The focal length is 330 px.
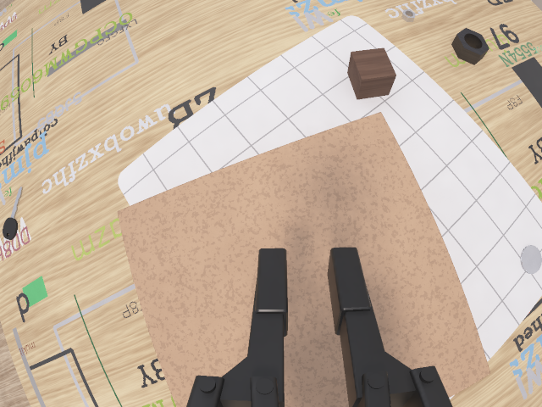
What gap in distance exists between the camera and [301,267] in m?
0.20

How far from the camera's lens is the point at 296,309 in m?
0.20

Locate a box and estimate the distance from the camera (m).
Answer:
(307, 217), 0.212 m

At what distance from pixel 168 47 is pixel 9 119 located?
0.722 ft

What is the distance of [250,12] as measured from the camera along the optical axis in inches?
12.18

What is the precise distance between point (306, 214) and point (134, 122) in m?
0.19

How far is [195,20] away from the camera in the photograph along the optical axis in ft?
1.03

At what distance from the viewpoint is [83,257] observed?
25.8 cm

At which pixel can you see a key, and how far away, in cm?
(11, 221), 27.2 cm

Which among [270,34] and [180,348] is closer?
[180,348]

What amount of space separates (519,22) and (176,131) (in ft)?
1.36

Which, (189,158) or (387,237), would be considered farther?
(189,158)

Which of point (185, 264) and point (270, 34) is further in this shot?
point (270, 34)

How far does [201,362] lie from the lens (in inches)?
7.63

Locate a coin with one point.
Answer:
[531, 259]

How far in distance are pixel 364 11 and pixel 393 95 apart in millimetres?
109

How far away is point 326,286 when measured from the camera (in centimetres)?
19.9

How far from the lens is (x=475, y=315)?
216 millimetres

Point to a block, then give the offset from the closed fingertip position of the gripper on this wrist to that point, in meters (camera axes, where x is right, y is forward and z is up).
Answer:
(371, 73), offset (0.065, 0.117, 0.126)

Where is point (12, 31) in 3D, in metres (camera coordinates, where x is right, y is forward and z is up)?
(-0.406, 0.364, 0.266)

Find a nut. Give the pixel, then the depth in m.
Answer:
(467,51), 0.261 m

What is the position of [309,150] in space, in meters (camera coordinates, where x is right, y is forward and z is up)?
(0.026, 0.223, 0.036)
